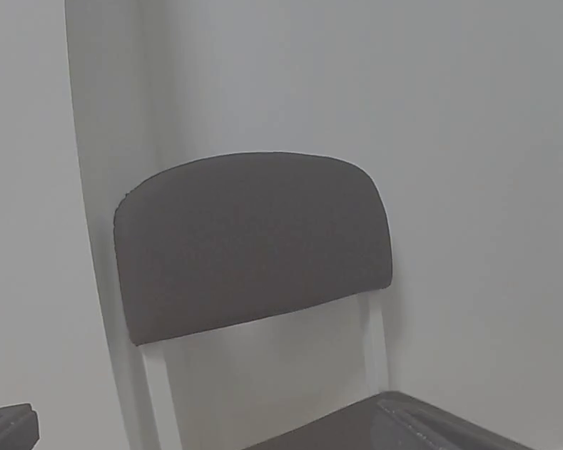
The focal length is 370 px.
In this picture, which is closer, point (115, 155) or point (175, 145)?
point (115, 155)

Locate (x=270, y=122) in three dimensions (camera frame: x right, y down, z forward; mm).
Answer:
(-17, -176, 626)

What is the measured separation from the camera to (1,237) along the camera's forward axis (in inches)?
14.01

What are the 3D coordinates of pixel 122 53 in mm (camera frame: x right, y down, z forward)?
(-239, -272, 507)

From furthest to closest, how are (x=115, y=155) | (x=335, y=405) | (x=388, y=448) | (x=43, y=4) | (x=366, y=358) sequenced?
(x=335, y=405) > (x=366, y=358) > (x=115, y=155) > (x=43, y=4) > (x=388, y=448)

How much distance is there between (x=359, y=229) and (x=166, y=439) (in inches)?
14.71

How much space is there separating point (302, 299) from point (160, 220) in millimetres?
202

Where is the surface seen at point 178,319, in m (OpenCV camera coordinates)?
(-0.110, 0.104, 0.385)

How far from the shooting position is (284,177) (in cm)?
47.5

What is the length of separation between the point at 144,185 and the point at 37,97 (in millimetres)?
163

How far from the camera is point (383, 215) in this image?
552 millimetres

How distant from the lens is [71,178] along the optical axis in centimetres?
35.0

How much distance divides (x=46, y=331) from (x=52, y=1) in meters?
0.395

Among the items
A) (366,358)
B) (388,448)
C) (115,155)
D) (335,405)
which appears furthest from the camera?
(335,405)

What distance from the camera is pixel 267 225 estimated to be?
0.451m

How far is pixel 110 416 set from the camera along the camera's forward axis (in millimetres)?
373

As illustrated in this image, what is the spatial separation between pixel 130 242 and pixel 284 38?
0.454 m

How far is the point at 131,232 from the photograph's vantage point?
1.219 ft

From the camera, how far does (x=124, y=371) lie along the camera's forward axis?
15.29 inches

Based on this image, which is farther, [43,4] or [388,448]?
[43,4]

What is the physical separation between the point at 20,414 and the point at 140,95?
1.945 feet

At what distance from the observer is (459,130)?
63.0cm

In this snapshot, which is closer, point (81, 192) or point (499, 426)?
point (81, 192)
